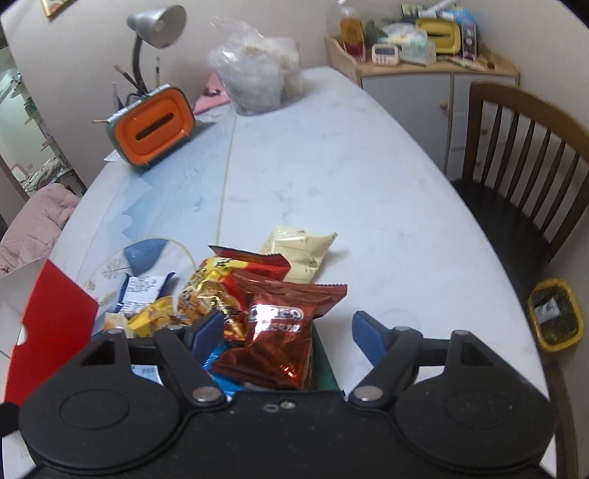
Prompt: Let me know the depth of the spot at <62, 243>. Report lengths in metres. Roughly is fine. Just the number.
Response: 0.47

Prompt: Let me know the depth of the spot at <490, 362>. Report lengths in metres. Roughly is fine. Just the number.
Response: 0.06

Prompt: Let me know the depth of the spot at <119, 246>. Report lengths in metres. Roughly is fine. Just the number.
Response: 0.39

Prompt: Let me know the depth of the spot at <177, 245>. Report lengths in metres. Roughly is fine. Just the number.
Response: 0.35

Prompt: Let me know the depth of the spot at <95, 106>. Report lengths in metres. Roughly is fine. Just the number.
Response: 0.81

Prompt: Let me know the depth of the spot at <97, 166>. Report lengths in metres. Roughly is fine. Just the number.
Response: 1.02

Prompt: Work out how far the spot at <395, 428> is from the camera's viewpoint. Report lengths in metres. Roughly is fine. Just the number.
Response: 0.04

Prompt: I'd like to know the distance between the spot at <177, 245> and the spot at <395, 428>. Report lengths in metres. Roughly is fine. Just the number.
Response: 0.36

